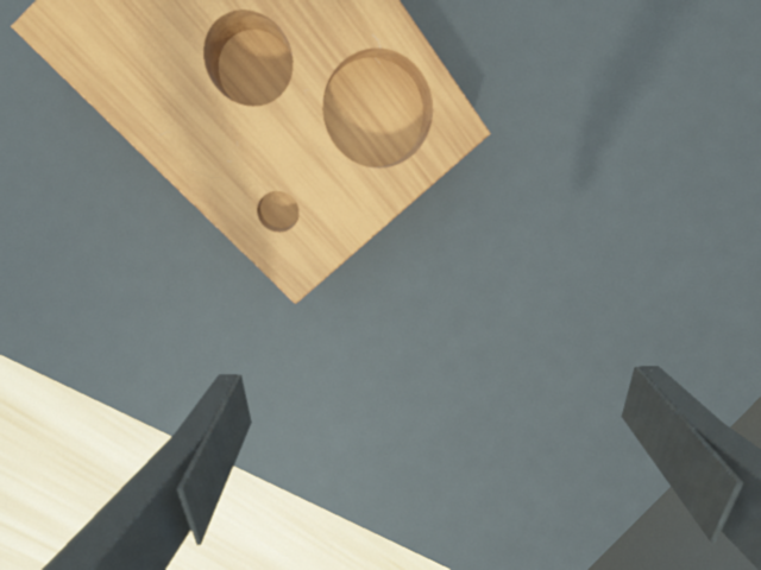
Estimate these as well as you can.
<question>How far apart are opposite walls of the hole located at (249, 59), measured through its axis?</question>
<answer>~1 inch</answer>
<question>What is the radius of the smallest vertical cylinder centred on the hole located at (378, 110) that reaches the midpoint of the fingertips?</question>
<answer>~3 inches</answer>
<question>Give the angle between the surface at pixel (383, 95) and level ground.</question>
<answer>~0°</answer>
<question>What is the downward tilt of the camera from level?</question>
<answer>~71°</answer>
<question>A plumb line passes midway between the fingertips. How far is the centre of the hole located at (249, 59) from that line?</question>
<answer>~4 inches</answer>
